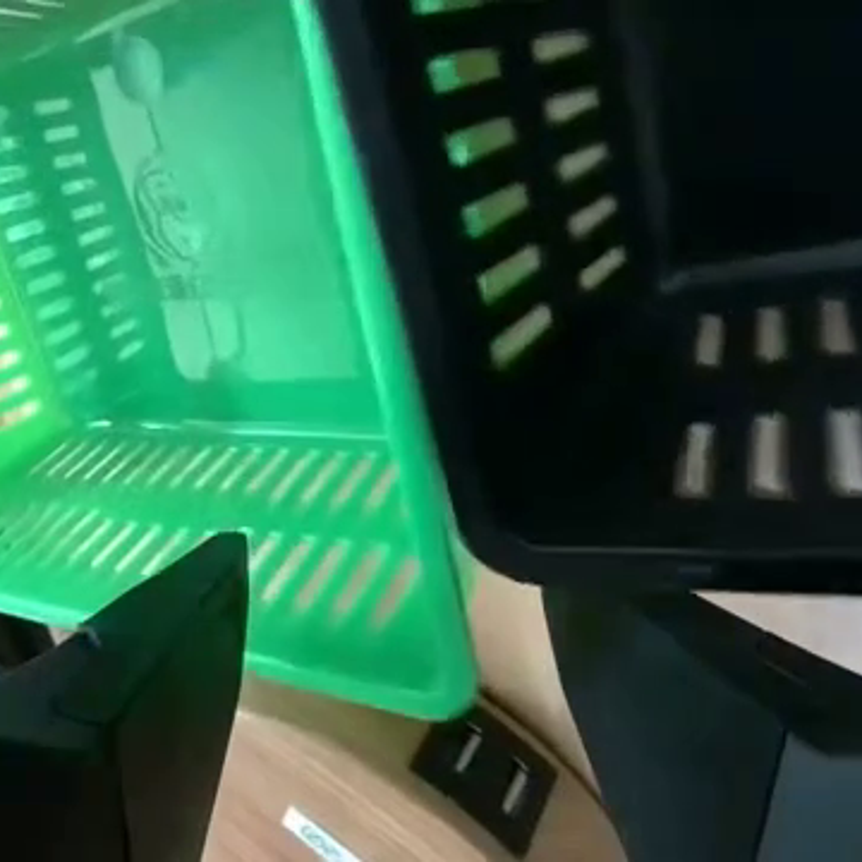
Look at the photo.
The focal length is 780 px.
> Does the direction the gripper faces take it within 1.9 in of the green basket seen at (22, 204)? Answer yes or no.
no
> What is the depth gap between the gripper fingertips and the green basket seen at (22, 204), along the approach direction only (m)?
roughly 0.142 m
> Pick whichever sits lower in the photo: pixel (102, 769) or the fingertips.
pixel (102, 769)
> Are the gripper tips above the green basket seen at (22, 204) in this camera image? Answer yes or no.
no
